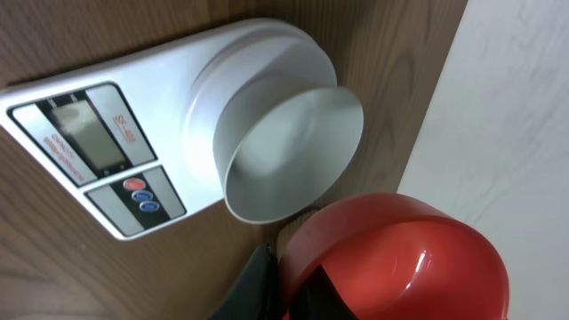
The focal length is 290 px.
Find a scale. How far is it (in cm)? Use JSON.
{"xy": [204, 120], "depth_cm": 19.6}
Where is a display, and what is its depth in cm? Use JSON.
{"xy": [80, 124], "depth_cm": 17.2}
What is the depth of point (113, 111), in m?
0.175
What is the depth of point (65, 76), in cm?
15.6
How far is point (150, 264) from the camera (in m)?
0.317
